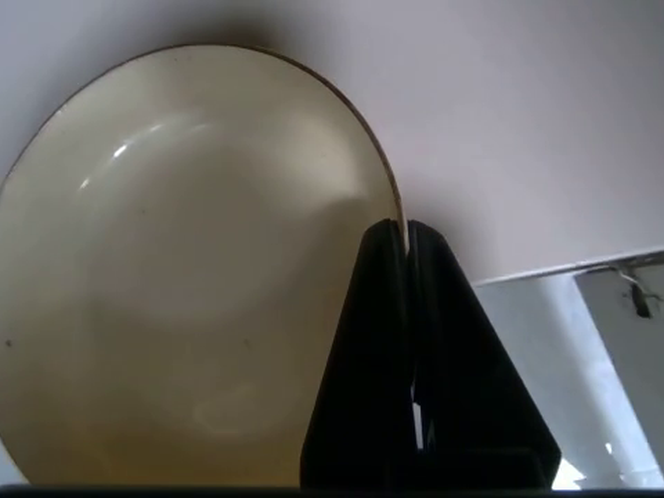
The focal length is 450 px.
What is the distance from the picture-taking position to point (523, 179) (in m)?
0.163

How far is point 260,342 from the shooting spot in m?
0.164

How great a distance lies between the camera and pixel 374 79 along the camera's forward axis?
17.7cm

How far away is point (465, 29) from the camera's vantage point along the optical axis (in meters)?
0.172

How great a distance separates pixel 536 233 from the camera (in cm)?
16.0

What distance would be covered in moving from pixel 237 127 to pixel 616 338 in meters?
0.384

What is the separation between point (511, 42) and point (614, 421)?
50.3cm

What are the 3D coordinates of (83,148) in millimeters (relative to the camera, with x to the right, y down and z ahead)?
(-87, -36, 168)

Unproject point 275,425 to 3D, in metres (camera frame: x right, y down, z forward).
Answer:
(-0.019, 0.060, 0.157)

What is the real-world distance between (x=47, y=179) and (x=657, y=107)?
21.9 cm

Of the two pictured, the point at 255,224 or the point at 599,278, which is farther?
the point at 599,278

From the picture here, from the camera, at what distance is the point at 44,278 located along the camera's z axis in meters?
0.169

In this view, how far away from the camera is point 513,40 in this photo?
16.8 cm

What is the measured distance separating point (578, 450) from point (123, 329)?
0.532m

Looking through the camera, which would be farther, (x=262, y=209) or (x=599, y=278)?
(x=599, y=278)

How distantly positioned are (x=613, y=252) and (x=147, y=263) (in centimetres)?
16.9

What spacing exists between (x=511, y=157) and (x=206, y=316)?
4.97 inches

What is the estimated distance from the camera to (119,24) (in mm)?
201

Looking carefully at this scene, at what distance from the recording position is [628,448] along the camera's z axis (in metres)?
0.492

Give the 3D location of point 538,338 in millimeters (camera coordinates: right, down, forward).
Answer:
(248, 107, 526)

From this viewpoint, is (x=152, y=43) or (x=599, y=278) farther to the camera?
(x=599, y=278)
